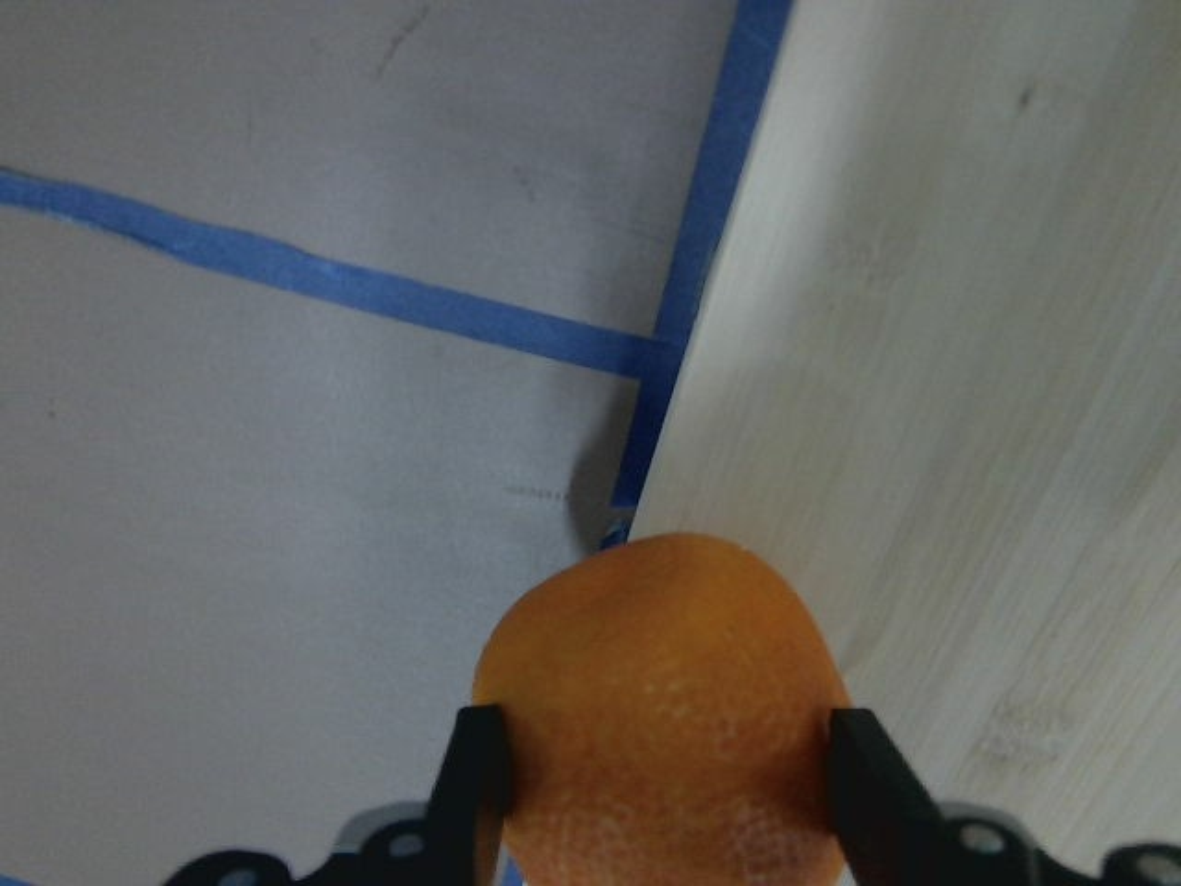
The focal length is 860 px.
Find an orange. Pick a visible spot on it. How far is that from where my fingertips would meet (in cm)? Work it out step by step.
Where the fingertips would meet: pixel (661, 753), depth: about 16.0 cm
Orange: pixel (667, 683), depth: about 13.7 cm
Forward = object depth - fingertip depth = 13.7 - 16.0 = -2.3 cm
Right of the fingertips: about -0.1 cm
Down from the fingertips: about -2.0 cm
Distance = sqrt(forward^2 + right^2 + down^2) = sqrt((-2.3)^2 + (-0.1)^2 + (-2.0)^2) = 3.0 cm
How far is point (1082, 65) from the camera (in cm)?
14.9
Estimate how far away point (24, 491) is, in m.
0.219
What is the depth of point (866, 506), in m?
0.184
